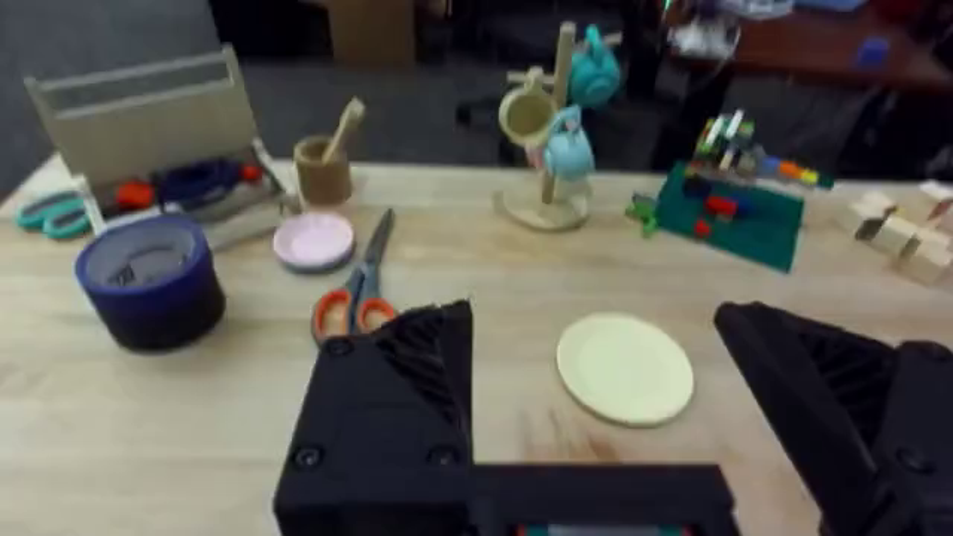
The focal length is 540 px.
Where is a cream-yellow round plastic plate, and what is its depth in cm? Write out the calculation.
Position in the image: (623, 365)
Endpoints: (560, 342), (689, 396)
Size in the image = sqrt((689 - 560)^2 + (396 - 342)^2) = 140 px
Actual size ≈ 11.4 cm
Distance = focal length * actual size / size in the image = 540 * 11.4 / 140 = 44.0 cm
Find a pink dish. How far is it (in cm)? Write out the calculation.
Position in the image: (313, 243)
Endpoints: (273, 241), (353, 241)
Size in the image = 353 - 273 = 80 px
Actual size ≈ 8.0 cm
Distance = focal length * actual size / size in the image = 540 * 8.0 / 80 = 54.0 cm
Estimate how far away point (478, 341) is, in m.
0.486
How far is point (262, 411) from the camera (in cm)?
42.5
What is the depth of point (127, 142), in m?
0.563
